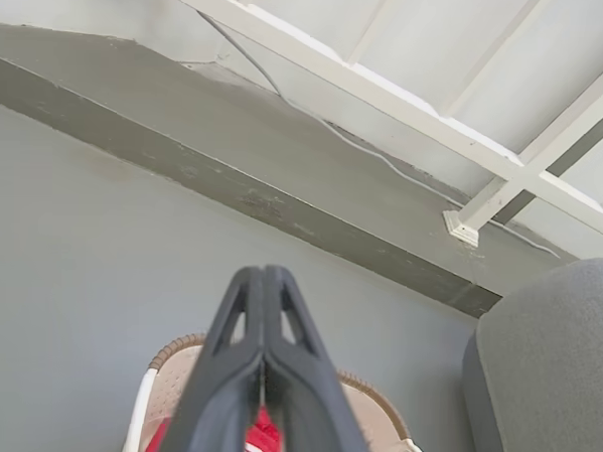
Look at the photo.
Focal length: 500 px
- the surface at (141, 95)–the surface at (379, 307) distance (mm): 537
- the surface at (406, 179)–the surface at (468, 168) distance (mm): 178
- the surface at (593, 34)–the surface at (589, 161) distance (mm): 307
